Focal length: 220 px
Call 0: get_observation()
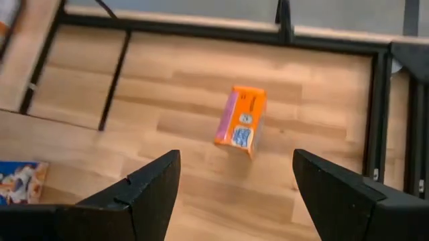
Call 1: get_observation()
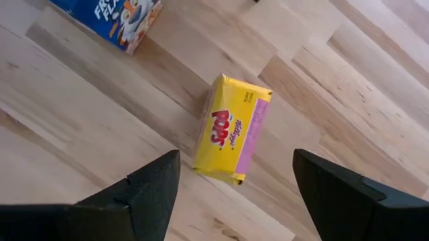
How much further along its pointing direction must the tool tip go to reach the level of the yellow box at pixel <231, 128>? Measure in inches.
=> About 1.7 inches
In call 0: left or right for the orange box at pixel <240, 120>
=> Right
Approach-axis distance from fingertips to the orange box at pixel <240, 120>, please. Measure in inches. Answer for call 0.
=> About 4.9 inches
